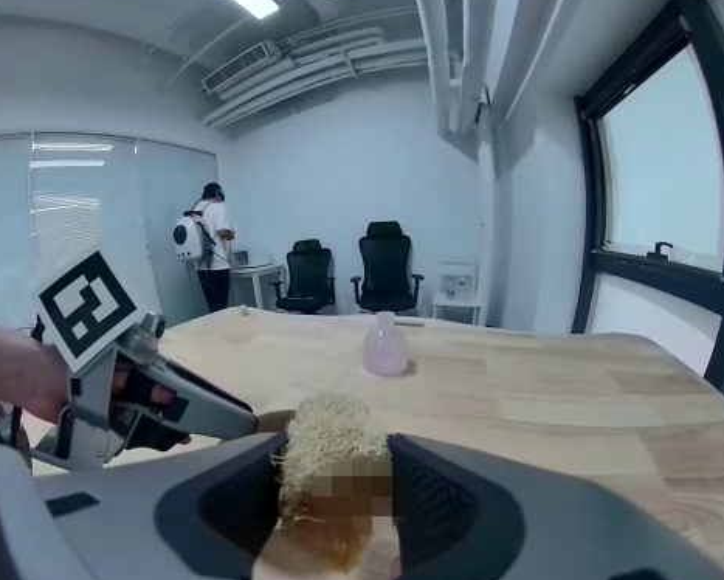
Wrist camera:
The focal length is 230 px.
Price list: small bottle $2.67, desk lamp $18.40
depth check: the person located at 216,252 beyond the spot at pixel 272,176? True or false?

False

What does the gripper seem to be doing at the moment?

It seems to be holding a pale, shaggy object between its jaws at the edge of the table.

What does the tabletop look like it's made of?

Light-coloured wood

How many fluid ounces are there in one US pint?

16 fluid ounces

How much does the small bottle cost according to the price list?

The small bottle costs $2.67.

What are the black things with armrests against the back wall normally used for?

Sitting on

